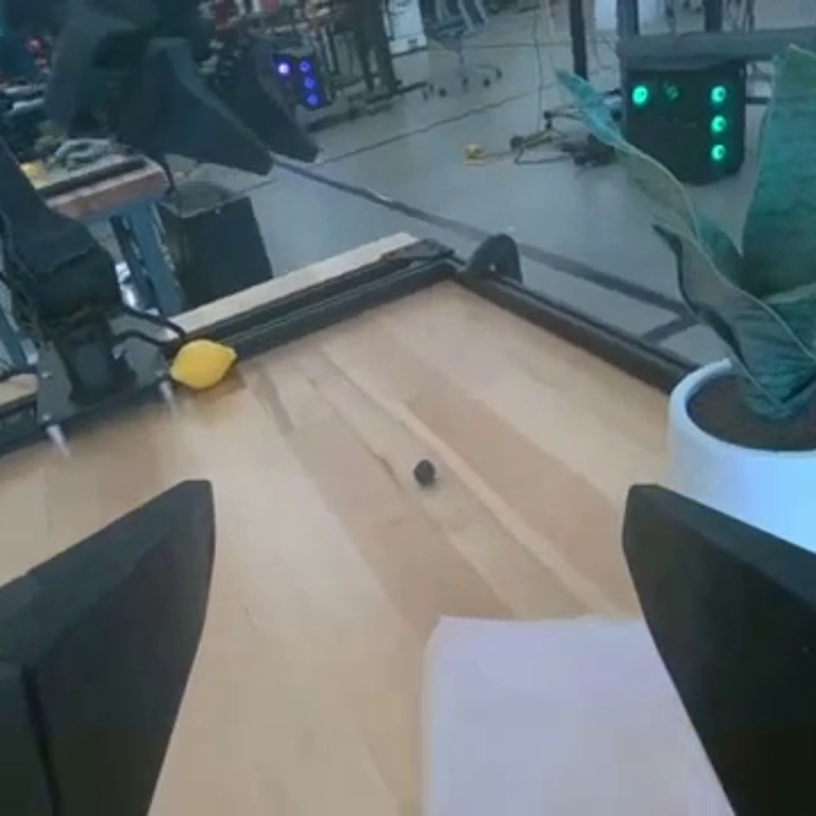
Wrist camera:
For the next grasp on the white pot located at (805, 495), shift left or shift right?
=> That's right.
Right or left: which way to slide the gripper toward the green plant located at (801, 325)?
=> Should be right.
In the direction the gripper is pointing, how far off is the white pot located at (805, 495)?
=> Around 19.2cm forward.
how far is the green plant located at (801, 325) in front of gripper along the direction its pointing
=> About 18.9cm.
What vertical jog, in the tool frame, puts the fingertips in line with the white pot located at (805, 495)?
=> Shift 9.3cm down.
